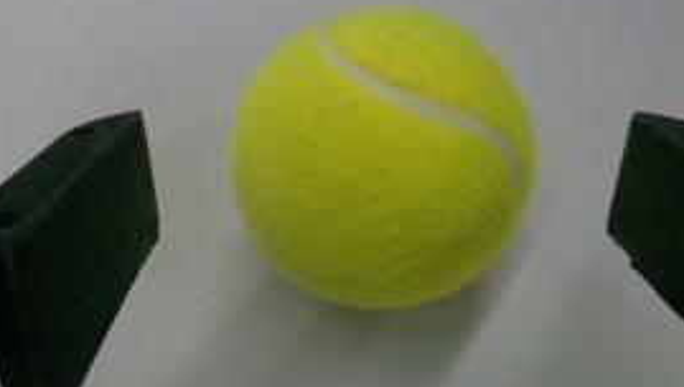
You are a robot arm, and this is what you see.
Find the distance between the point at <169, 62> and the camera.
17.9 cm

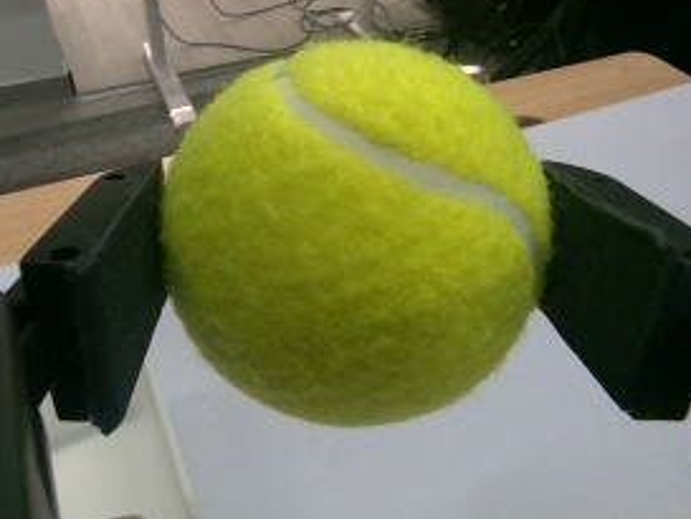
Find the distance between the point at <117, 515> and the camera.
25.1 cm

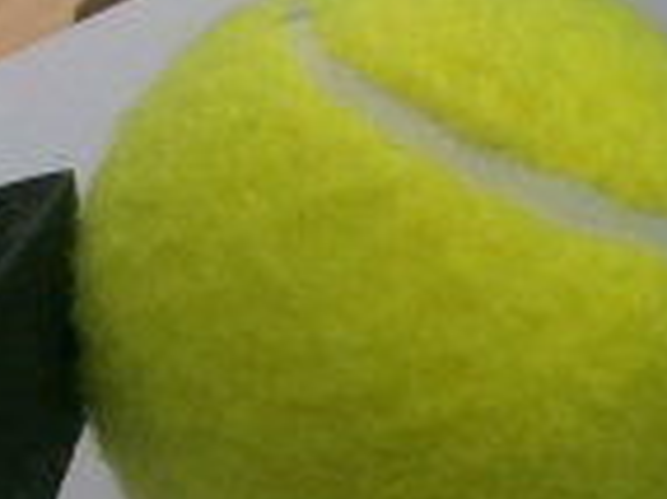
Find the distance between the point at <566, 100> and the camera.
6.7 cm

